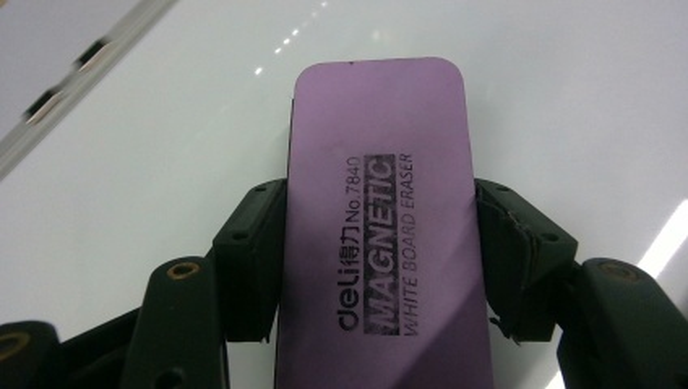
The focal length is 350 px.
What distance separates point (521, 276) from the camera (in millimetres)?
65

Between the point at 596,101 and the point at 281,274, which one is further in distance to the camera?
the point at 596,101

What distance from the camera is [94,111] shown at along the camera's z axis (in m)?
0.162

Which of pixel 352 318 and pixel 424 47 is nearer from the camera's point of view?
pixel 352 318

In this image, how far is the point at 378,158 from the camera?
0.282ft

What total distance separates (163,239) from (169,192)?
19 mm

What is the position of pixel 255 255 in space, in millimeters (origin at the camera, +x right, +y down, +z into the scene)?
(-16, 12, 66)

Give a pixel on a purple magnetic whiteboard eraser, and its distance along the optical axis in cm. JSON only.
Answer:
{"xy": [378, 235], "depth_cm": 8.0}

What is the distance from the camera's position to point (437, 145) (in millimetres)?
86

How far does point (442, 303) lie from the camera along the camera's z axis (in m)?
0.074

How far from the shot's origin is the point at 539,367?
9.9cm

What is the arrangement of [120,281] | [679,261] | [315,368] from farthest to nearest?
[120,281] → [679,261] → [315,368]

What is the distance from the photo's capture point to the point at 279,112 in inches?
5.60

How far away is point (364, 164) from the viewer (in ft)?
0.281

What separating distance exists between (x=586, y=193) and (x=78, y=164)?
0.657 ft

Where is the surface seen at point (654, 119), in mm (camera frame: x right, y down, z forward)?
(103, -25, 115)

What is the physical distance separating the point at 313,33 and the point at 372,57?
3.0 centimetres

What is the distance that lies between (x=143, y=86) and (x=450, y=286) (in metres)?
0.159
